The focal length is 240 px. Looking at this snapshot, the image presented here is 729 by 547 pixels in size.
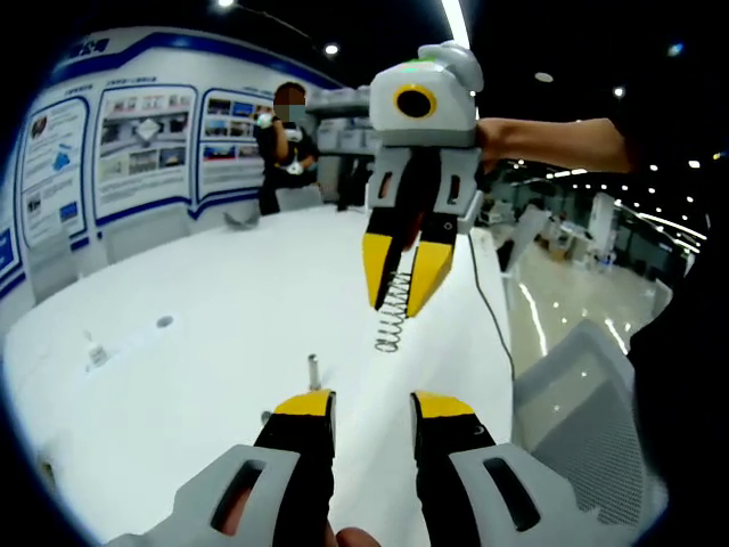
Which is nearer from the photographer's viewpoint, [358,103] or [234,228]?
[234,228]

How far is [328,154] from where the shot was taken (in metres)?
2.483

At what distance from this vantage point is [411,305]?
0.140 m

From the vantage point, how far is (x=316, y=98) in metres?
2.176

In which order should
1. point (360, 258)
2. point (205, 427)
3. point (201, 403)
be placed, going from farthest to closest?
point (360, 258), point (201, 403), point (205, 427)

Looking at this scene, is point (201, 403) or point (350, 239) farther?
point (350, 239)

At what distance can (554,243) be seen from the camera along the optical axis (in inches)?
164.44

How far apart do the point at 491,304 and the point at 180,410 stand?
0.654 meters

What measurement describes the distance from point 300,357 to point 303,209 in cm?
129.4

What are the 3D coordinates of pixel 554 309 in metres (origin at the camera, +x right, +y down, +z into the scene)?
(2.210, 0.360, 2.240)

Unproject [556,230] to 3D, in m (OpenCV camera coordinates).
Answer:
(4.395, -1.130, 4.314)

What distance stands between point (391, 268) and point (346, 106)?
2658 millimetres

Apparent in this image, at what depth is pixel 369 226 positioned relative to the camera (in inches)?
6.28

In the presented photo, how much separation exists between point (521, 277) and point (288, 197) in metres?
3.194

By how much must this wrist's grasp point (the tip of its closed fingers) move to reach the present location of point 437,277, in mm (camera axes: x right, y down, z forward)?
(38, -60, 23)

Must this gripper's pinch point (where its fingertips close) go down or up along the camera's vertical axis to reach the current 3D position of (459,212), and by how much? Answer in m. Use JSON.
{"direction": "up", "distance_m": 0.100}

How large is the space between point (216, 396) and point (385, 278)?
27.4 cm

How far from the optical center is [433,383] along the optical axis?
12.46 inches

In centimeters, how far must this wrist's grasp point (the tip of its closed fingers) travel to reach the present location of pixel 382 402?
19.4

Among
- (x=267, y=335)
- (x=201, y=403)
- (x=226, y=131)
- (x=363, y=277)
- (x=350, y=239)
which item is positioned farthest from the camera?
(x=226, y=131)

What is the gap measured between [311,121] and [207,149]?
4.589ft

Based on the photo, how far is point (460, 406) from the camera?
0.081 meters

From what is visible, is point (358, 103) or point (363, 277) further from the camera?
point (358, 103)

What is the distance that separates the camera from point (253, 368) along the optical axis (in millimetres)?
303

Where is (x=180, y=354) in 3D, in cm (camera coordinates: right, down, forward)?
(-29.9, 12.1, 28.6)

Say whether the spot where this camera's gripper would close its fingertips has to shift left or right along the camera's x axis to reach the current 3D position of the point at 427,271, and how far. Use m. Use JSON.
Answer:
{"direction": "right", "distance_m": 0.031}

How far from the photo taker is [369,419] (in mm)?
256
